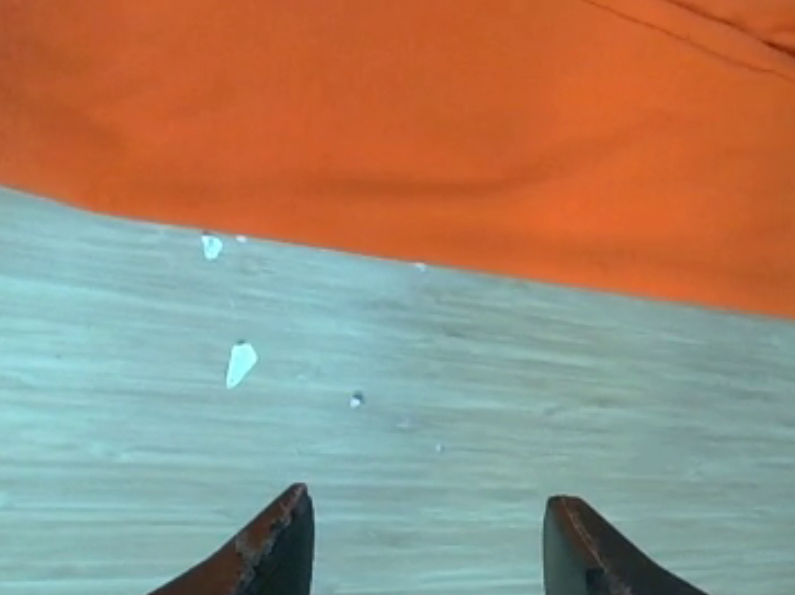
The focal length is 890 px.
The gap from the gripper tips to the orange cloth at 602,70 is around 214 mm.
